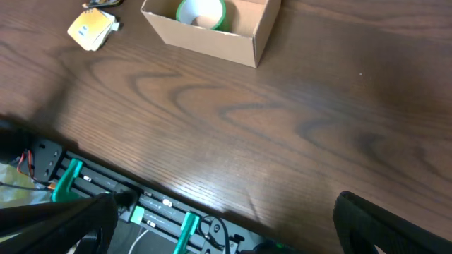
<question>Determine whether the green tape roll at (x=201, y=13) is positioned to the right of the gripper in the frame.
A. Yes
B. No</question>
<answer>B.</answer>
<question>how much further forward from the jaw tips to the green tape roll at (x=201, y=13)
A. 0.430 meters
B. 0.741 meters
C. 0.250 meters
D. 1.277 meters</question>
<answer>A.</answer>
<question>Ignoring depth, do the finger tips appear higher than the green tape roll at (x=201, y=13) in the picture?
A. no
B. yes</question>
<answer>A.</answer>
